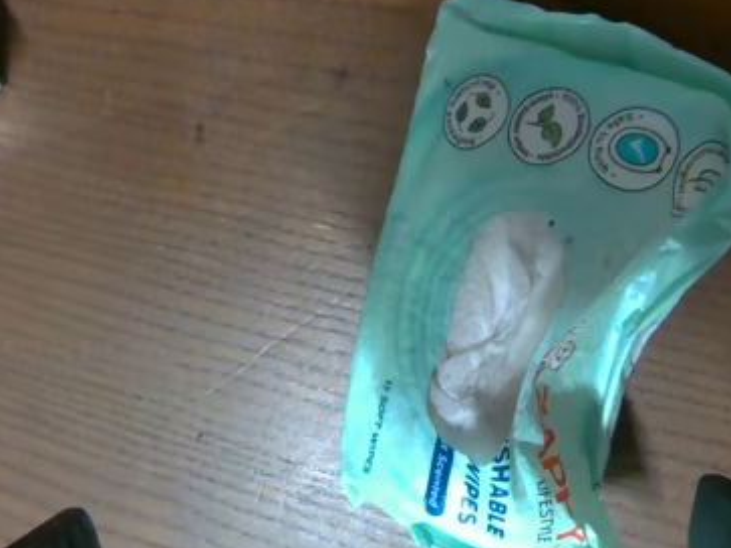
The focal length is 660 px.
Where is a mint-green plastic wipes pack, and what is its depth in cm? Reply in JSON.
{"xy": [599, 158], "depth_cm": 10.9}
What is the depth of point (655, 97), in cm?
10.8
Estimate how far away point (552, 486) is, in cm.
12.2
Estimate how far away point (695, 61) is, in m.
0.106
